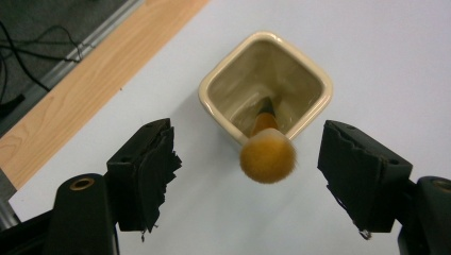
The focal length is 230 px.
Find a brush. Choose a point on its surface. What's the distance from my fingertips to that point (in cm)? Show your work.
Where the fingertips would meet: at (245, 142), depth ~ 11.4 cm
Brush: at (266, 152), depth ~ 11.4 cm
Ahead = object depth - fingertip depth = 11.4 - 11.4 = 0.0 cm
Right of the fingertips ~ 1.1 cm
Down from the fingertips ~ 0.5 cm
Total distance = sqrt(ahead**2 + right**2 + down**2) = sqrt(0.0**2 + 1.1**2 + 0.5**2) = 1.2 cm
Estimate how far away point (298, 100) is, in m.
0.23
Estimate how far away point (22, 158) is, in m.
0.33
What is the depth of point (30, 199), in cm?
28.9
